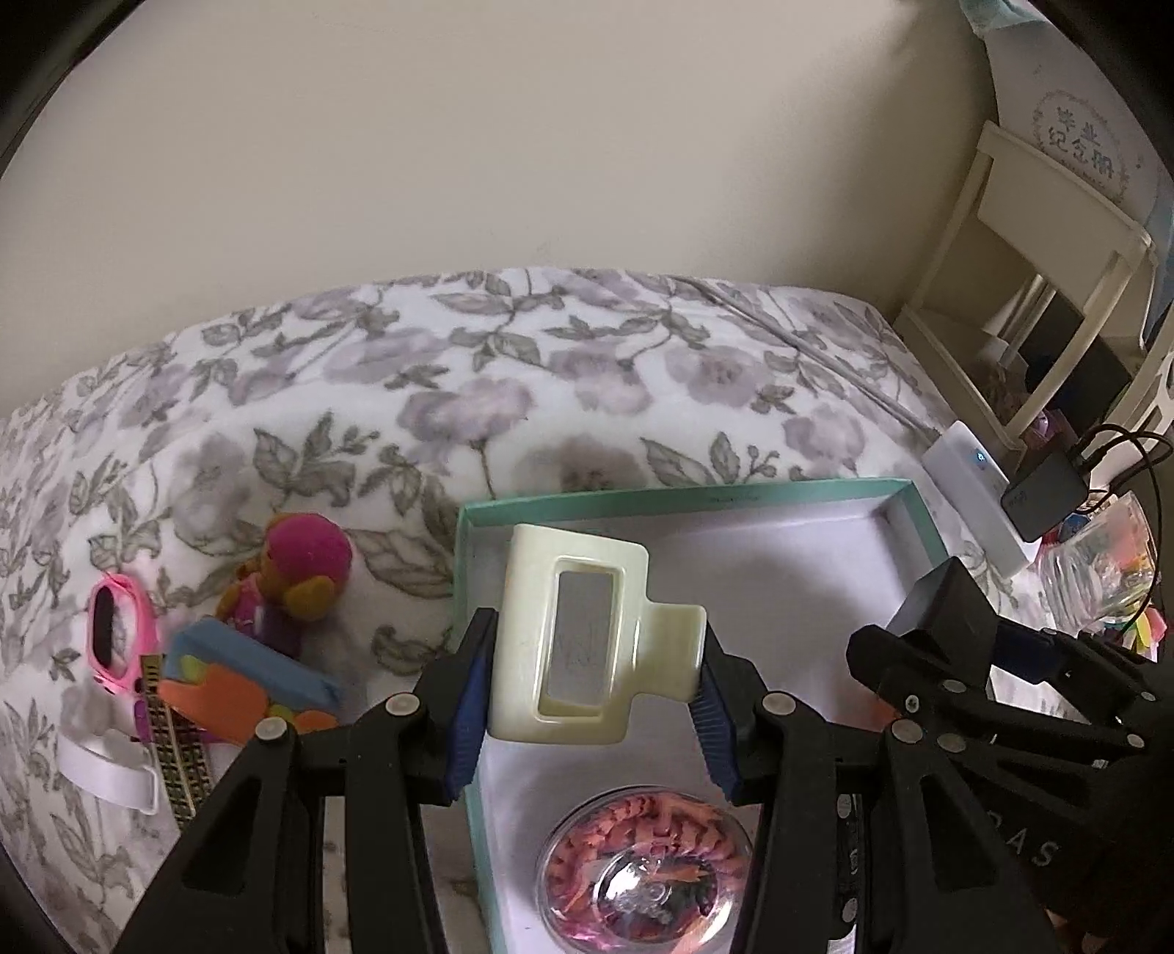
**If a detector's box slid from the magenta hat onto the cream plastic clip by mistake, did it slide left or right?**
right

**If some code reports x(the magenta hat) > x(the cream plastic clip) for this photo, which way across the image, left or right, does its x-axis run?**
left

